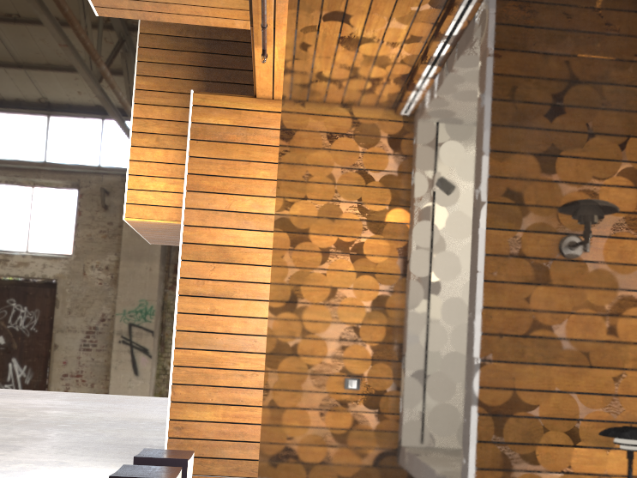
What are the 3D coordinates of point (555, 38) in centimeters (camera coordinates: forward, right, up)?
(144, 44, 37)

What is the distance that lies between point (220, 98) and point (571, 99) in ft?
15.8

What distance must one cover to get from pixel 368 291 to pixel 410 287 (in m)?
0.08

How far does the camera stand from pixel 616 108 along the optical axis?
142cm

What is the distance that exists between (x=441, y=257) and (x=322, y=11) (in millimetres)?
494

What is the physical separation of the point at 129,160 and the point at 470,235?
6.11 meters

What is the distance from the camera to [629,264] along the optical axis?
1.38 metres

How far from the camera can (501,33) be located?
1.43m

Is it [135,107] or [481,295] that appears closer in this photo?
[481,295]

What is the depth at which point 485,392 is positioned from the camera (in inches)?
52.4

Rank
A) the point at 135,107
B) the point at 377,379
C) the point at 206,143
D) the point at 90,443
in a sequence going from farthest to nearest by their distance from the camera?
the point at 90,443 → the point at 135,107 → the point at 206,143 → the point at 377,379

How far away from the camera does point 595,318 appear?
4.47 ft

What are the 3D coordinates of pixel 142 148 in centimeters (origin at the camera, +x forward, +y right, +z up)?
(711, -162, 83)

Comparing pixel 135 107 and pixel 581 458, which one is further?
pixel 135 107

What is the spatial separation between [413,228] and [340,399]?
33cm

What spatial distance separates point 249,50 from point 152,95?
3.31 ft

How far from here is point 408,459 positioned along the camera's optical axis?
4.28 feet

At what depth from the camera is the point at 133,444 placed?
26.8ft

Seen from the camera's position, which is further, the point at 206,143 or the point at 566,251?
the point at 206,143

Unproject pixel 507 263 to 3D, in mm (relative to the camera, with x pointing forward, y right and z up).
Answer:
(1367, 342, -45)

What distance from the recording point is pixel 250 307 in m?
5.78

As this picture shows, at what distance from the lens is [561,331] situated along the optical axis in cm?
136

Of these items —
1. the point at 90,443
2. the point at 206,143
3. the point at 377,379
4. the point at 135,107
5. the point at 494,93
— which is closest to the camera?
the point at 377,379
